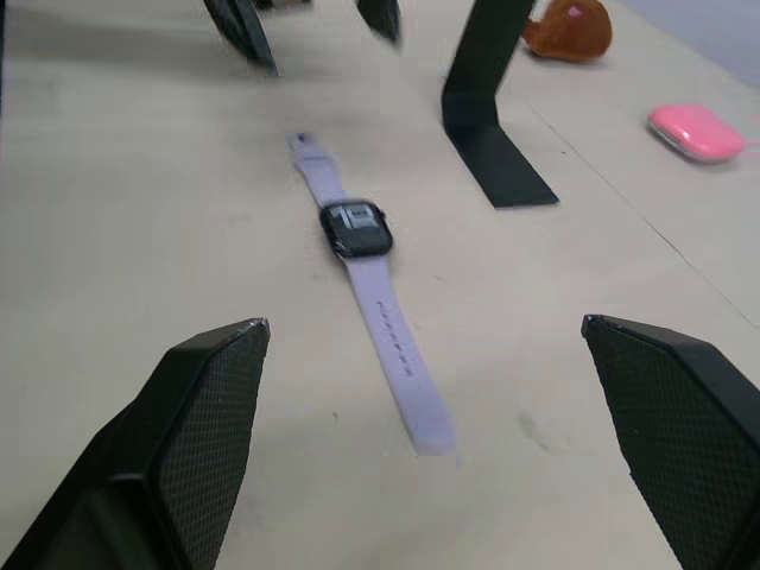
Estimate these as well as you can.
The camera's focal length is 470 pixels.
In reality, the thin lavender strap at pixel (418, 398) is 0.021 m wide.
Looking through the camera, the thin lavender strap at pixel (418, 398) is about 0.227 m away.
